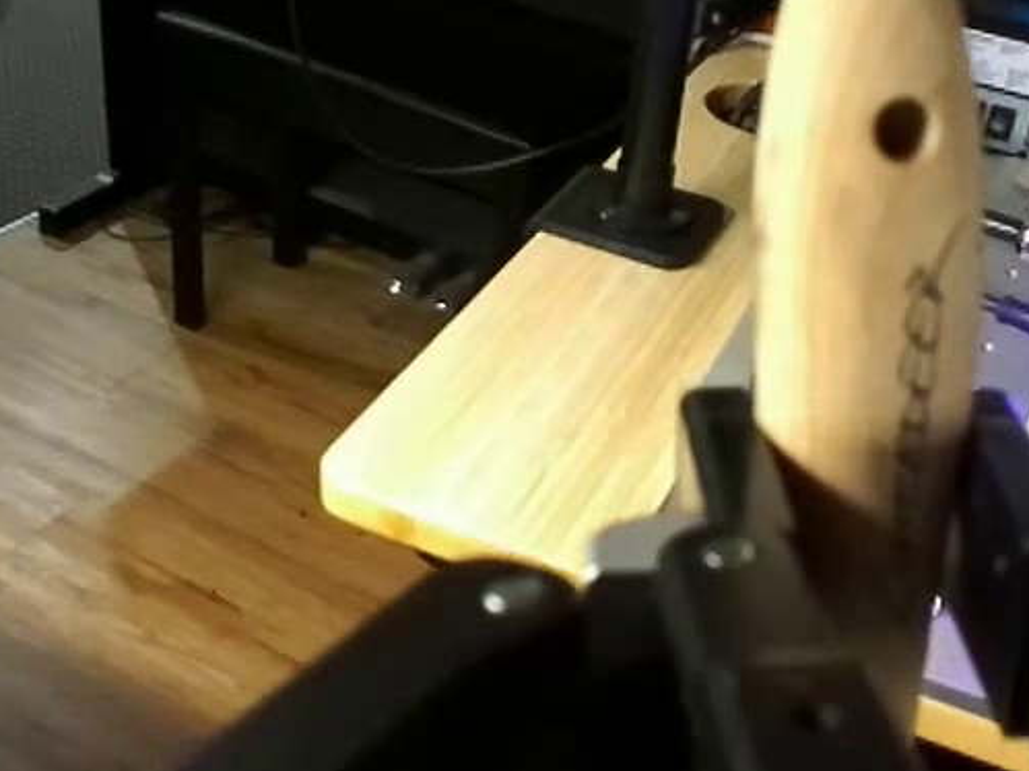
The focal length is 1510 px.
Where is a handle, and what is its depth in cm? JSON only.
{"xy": [865, 349], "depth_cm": 14.7}
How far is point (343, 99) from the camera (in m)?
1.911
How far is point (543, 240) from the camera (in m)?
0.772
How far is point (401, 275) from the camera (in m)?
2.381
